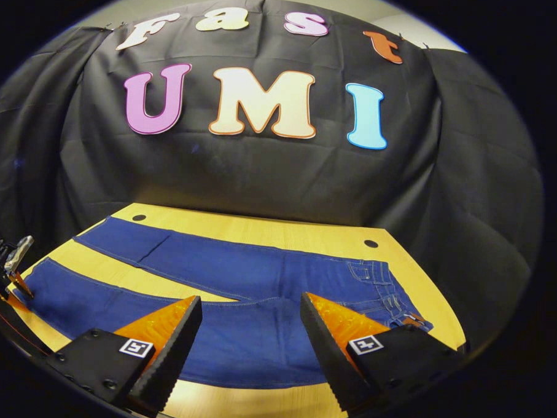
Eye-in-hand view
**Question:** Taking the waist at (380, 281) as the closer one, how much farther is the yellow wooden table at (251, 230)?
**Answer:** 0.182 m

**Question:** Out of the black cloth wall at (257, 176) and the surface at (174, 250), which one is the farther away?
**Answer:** the black cloth wall at (257, 176)

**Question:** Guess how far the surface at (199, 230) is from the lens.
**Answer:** 0.542 m

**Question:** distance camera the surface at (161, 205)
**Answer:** 0.609 m

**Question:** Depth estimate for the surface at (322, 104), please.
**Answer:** 0.539 m

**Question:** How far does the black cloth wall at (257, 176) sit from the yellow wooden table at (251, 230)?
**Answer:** 0.190 m

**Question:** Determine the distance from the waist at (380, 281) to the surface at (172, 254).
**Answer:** 0.523 m

